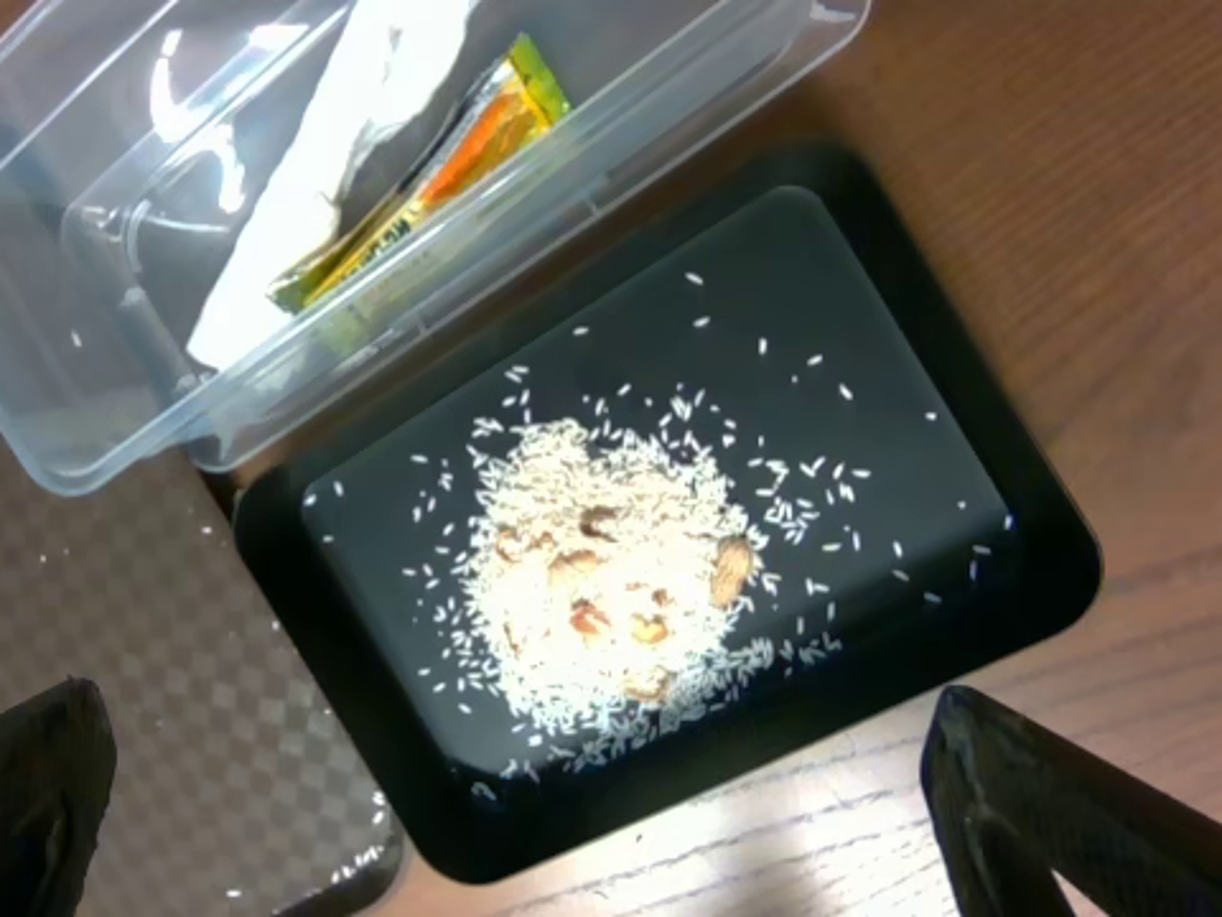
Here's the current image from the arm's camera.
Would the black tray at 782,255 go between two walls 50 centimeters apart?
Yes.
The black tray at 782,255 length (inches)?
Roughly 11.1 inches.
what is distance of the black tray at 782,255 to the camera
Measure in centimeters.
Roughly 30.6 centimeters.
